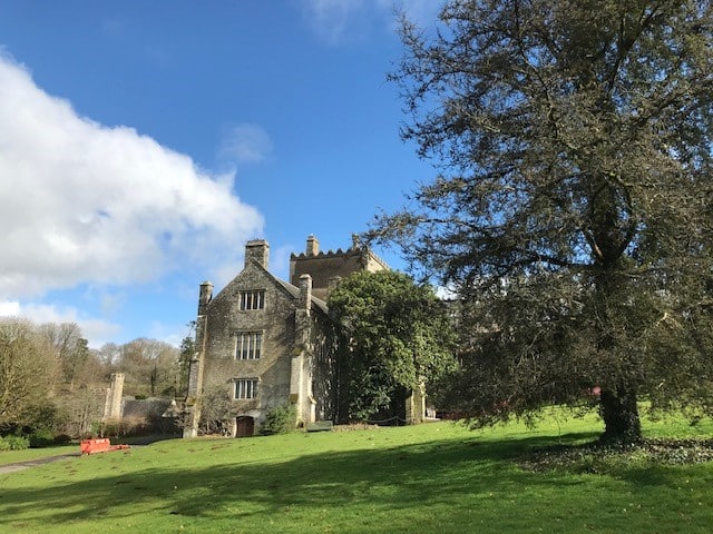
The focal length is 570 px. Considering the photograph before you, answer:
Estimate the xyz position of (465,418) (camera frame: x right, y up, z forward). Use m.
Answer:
(2.37, -3.31, 12.51)

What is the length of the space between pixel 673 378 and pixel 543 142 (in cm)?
482

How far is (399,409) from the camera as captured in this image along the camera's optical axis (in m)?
39.9

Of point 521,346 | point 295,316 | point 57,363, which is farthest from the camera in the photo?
point 57,363

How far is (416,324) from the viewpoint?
13.9 m

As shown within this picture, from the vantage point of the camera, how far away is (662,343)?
10.0m

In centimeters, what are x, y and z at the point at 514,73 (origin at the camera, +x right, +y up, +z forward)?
(349, 428, 1270)

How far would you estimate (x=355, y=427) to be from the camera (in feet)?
111

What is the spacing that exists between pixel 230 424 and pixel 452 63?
104 feet

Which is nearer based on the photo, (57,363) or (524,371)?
(524,371)

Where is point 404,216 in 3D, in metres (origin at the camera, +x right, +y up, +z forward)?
(1.04, 1.09, 12.37)

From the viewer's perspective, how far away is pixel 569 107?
10.7 meters

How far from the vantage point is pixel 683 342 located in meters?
9.77

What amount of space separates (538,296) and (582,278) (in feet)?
3.98

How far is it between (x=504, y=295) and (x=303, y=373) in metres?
28.1

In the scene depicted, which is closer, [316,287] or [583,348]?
[583,348]

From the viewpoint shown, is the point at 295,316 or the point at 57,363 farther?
the point at 57,363

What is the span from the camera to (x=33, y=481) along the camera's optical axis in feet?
70.6

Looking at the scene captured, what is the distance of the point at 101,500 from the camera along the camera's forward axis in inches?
577

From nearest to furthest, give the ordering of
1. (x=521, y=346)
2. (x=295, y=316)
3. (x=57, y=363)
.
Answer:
(x=521, y=346) → (x=295, y=316) → (x=57, y=363)

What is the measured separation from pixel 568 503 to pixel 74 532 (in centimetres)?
919

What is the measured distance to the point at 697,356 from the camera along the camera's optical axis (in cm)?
959

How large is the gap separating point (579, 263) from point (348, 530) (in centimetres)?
700
